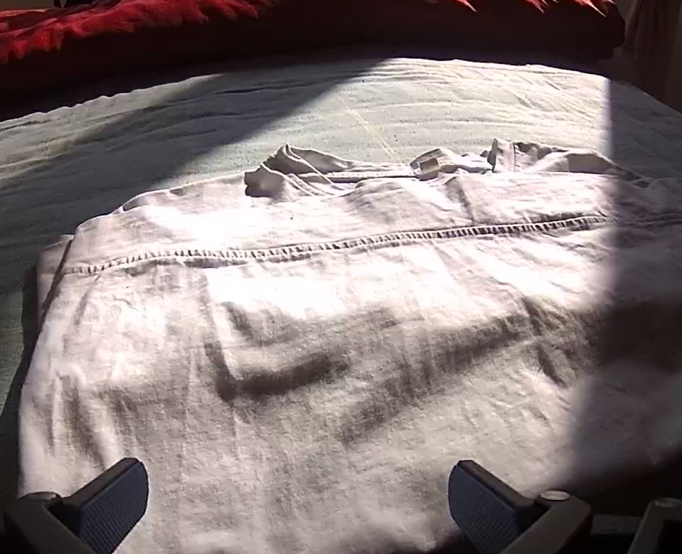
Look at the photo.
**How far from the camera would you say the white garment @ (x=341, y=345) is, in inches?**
8.7

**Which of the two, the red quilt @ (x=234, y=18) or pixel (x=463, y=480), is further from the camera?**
red quilt @ (x=234, y=18)

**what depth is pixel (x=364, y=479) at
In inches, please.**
7.4

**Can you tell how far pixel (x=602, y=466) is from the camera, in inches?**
7.2

